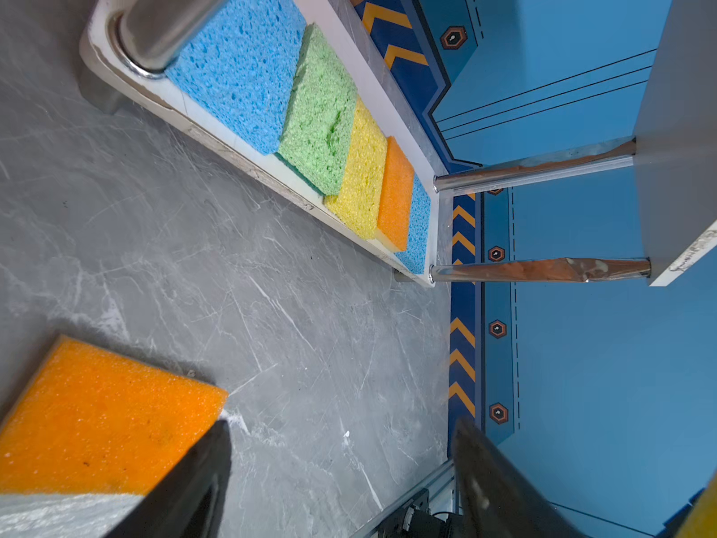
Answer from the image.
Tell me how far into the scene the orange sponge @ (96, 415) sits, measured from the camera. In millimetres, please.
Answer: 167 mm
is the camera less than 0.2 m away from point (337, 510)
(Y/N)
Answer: N
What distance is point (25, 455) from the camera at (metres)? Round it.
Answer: 0.14 m
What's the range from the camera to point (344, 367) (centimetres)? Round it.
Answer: 41 cm
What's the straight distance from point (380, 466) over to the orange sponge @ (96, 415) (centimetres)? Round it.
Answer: 43 cm
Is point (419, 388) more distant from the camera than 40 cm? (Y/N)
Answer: Y
